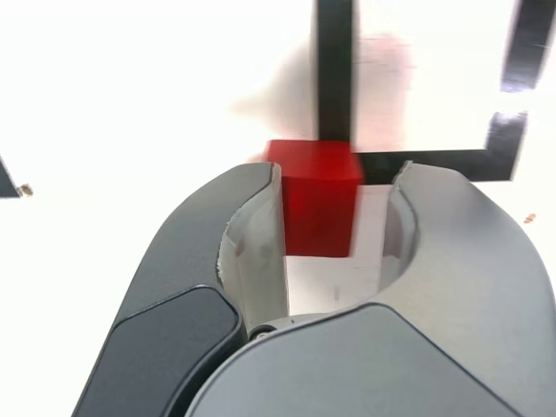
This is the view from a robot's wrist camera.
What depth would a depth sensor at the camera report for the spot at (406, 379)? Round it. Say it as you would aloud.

Five centimetres.

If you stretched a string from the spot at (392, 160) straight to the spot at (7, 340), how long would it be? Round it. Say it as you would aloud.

Thirty-one centimetres.

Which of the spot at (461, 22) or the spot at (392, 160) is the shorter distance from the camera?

The spot at (461, 22).

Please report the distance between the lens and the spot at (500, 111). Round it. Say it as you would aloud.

Seventeen centimetres.

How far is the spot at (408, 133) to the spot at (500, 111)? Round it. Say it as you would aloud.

Four centimetres.

